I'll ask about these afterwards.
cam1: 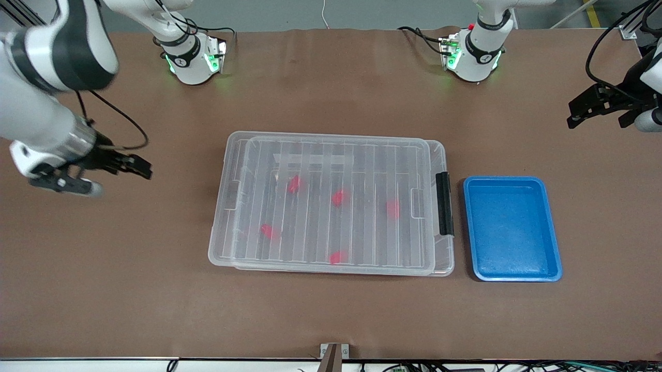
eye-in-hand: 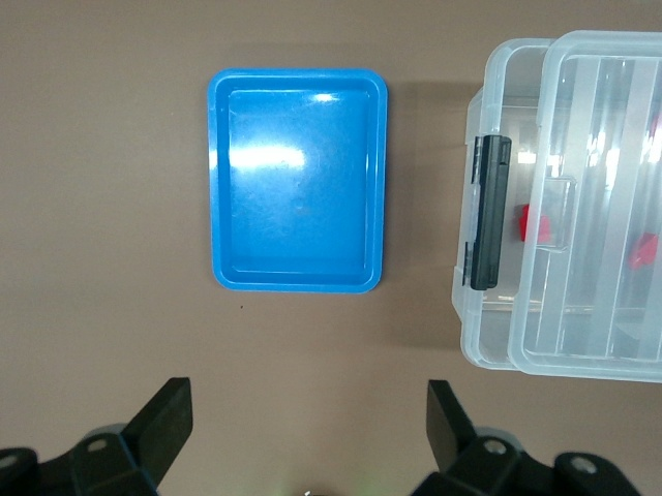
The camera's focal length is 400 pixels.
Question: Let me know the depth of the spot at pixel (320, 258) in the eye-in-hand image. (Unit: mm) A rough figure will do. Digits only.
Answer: 650

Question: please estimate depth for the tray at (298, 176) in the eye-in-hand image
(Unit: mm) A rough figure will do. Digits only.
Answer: 628

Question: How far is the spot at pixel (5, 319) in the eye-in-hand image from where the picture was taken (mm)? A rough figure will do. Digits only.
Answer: 687

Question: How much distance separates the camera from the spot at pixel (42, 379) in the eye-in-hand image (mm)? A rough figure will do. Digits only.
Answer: 704

